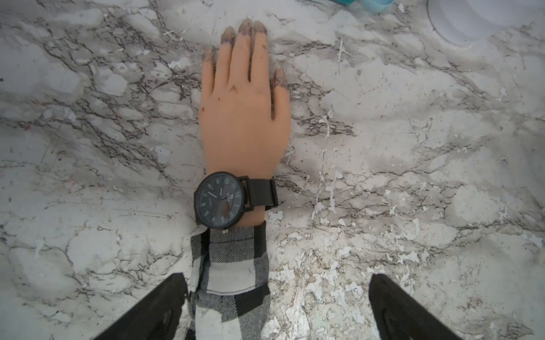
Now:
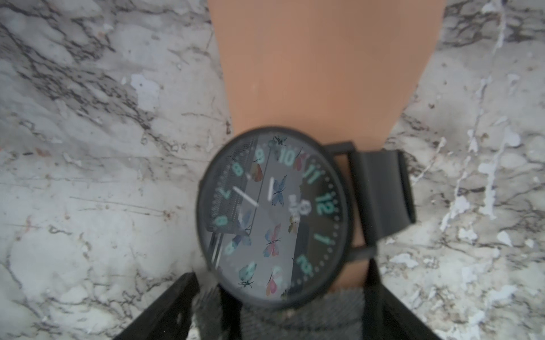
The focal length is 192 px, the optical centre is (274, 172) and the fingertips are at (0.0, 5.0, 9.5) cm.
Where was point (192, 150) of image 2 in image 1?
[185, 182]
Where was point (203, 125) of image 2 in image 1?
[192, 170]
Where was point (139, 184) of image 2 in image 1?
[155, 200]
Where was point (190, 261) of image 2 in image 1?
[180, 242]
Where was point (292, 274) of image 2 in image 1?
[227, 218]
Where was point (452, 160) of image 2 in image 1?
[313, 185]
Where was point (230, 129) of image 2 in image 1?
[206, 172]
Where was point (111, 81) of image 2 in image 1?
[144, 149]
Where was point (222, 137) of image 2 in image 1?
[201, 176]
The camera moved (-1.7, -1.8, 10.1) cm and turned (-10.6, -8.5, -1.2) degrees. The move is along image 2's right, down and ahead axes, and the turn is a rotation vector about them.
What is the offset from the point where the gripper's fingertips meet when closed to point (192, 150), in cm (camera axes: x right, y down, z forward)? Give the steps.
Match in image 1: (185, 182)
Lens distortion: small
Without the rotation = (185, 182) rotated by (10.6, 8.5, 1.2) degrees = (217, 145)
Disparity in x = 217 - 192 = 25 px
Pixels from centre = 217 - 274 = -57 px
Depth = (focal length · move right - pixels from centre · move ahead) / disparity = (192 · (-1.7) - (-57) · 10.1) / 25 = (-326.4 - (-575.7)) / 25 = 249.3 / 25 = 10.0 cm
Right of the camera = (x - centre x) · depth / focal length = (192 - 274) · 10.0 / 192 = -4.3 cm
Down from the camera = (y - centre y) · depth / focal length = (150 - 172) · 10.0 / 192 = -1.1 cm
From the fingertips = (right, down, depth) - fingertips = (-4.3, -1.1, 10.0) - (0.0, 5.0, 9.5) = (-4.3, -6.1, 0.5) cm
Between the fingers? no
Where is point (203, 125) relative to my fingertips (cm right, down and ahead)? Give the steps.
Match in image 1: (192, 170)
Lens distortion: small
Without the rotation = (192, 170) rotated by (10.6, 8.5, 1.2) degrees = (223, 134)
Disparity in x = 223 - 203 = 20 px
Pixels from centre = 223 - 274 = -51 px
Depth = (focal length · move right - pixels from centre · move ahead) / disparity = (192 · (-1.7) - (-51) · 10.1) / 20 = (-326.4 - (-515.1)) / 20 = 188.7 / 20 = 9.4 cm
Right of the camera = (x - centre x) · depth / focal length = (203 - 274) · 9.4 / 192 = -3.5 cm
Down from the camera = (y - centre y) · depth / focal length = (125 - 172) · 9.4 / 192 = -2.3 cm
From the fingertips = (right, down, depth) - fingertips = (-3.5, -2.3, 9.4) - (0.0, 5.0, 9.5) = (-3.5, -7.3, -0.1) cm
Between the fingers? no
